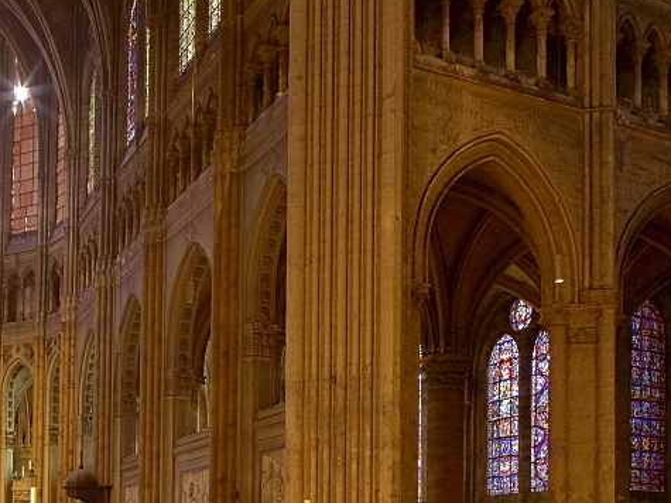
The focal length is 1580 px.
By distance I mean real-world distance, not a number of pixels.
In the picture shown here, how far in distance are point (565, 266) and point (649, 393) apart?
1024 centimetres

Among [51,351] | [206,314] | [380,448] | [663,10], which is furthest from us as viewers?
[51,351]

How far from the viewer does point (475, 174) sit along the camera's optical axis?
32789 millimetres

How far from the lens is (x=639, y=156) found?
3201cm

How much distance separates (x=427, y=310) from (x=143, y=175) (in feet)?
28.2

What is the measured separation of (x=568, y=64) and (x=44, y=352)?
24976 millimetres

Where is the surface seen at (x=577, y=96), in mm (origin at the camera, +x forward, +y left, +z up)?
(31547, -4792, 3077)

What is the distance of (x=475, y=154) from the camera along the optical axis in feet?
98.1

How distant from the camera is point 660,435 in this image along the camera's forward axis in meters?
40.0

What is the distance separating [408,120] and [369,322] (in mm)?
3810

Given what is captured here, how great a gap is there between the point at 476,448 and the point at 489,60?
1439cm

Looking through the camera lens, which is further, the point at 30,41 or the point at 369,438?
the point at 30,41

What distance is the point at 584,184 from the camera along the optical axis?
31352mm

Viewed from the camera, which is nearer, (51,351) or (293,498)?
(293,498)

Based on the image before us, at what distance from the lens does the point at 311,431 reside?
2798 cm

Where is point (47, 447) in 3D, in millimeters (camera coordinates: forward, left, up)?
(50317, 9232, -6273)

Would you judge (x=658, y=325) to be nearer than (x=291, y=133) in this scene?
No

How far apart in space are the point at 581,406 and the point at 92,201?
21.6 meters

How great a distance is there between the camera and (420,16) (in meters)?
29.9

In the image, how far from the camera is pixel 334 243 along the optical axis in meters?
28.2

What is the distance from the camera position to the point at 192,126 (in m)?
38.2

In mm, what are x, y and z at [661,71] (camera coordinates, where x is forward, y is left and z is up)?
(32773, -6710, 3713)

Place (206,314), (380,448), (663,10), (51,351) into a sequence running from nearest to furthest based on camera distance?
(380,448), (663,10), (206,314), (51,351)
